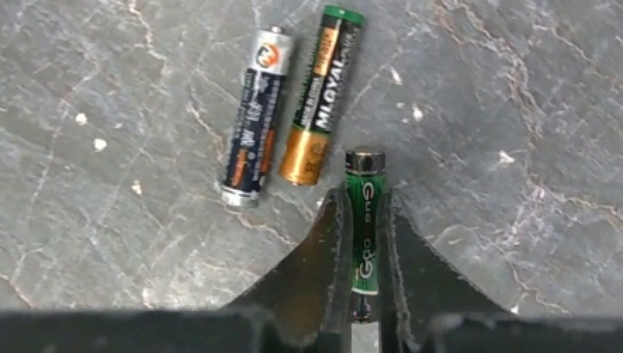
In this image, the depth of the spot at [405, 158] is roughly 0.15 m.
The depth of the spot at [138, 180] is 0.15 m.
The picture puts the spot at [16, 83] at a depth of 0.15 m.
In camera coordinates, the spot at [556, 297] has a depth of 0.16 m.
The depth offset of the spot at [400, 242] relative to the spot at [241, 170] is -0.04 m.
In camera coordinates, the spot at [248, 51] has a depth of 0.15 m.
